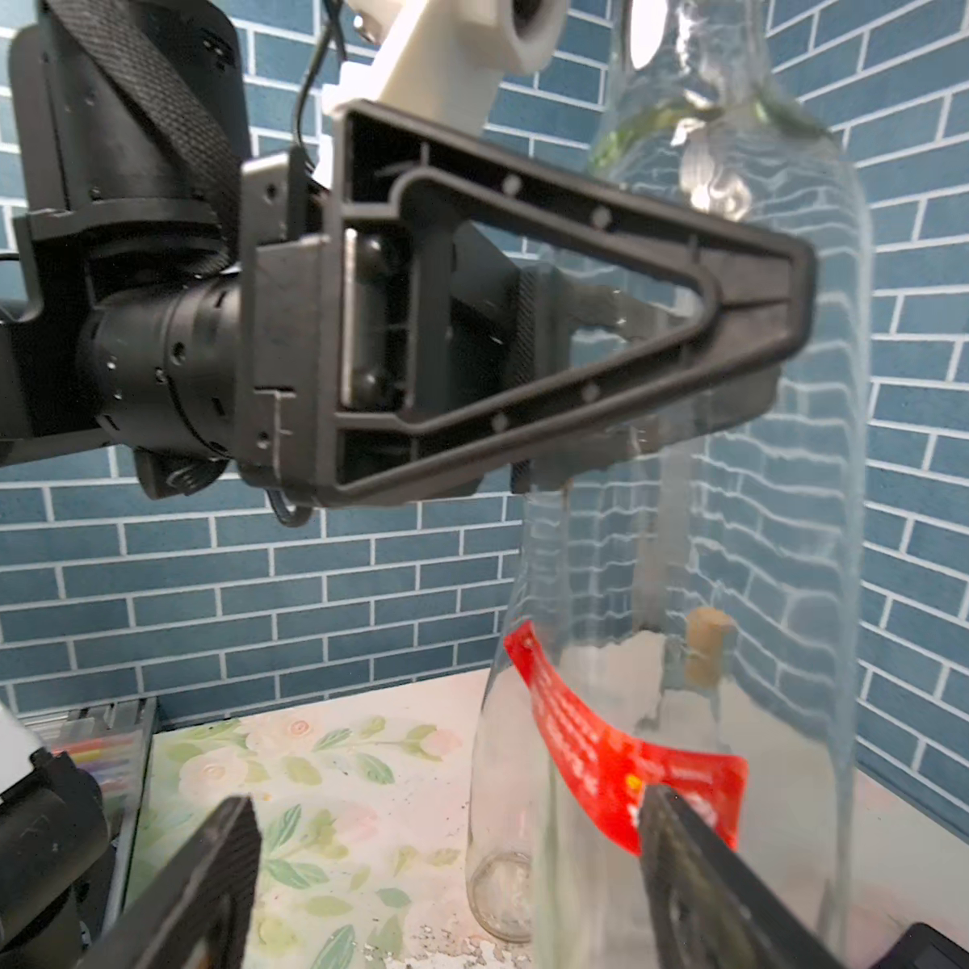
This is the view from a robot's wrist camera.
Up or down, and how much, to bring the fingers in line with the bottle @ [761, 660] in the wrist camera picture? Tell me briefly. Target offset 0.019 m up.
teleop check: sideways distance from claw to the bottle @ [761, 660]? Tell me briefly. Just about 0.059 m to the right.
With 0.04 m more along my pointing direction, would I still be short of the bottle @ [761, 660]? no
